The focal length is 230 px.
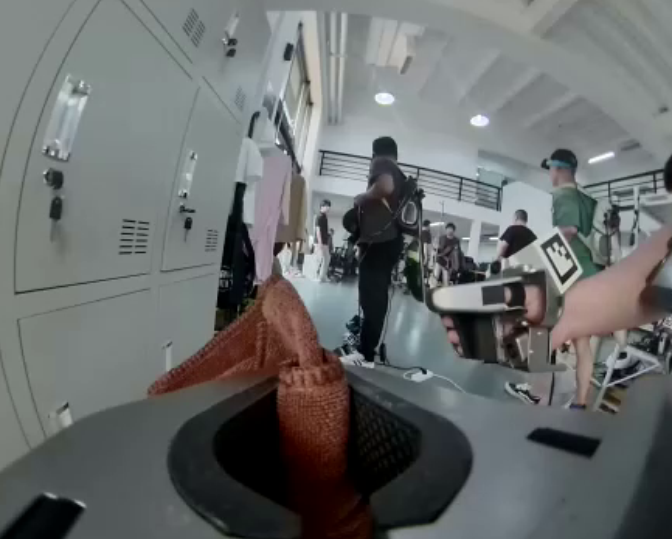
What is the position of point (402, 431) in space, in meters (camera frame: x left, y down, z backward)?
(-0.023, 0.054, -0.070)

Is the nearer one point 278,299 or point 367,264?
point 278,299

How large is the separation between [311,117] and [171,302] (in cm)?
604.6

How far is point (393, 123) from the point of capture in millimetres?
5437

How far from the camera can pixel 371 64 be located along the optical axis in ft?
12.824

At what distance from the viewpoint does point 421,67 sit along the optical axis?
3763 millimetres

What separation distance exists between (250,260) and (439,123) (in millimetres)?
6336

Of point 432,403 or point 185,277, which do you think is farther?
point 185,277

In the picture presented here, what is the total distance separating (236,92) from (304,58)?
471.6 centimetres

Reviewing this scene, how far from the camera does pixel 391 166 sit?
145.9 centimetres

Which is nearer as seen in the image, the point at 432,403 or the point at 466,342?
the point at 432,403

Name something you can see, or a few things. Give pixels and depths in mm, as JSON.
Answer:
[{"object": "red cloth", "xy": [308, 420], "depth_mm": 81}]

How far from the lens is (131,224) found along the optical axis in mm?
295

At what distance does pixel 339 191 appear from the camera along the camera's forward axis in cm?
562.3

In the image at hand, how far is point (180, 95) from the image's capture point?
0.324 metres

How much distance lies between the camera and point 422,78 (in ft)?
13.244

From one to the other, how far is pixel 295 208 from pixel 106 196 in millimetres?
1762

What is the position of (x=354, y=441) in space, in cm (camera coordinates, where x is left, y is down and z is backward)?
(-1.0, 7.5, -9.0)
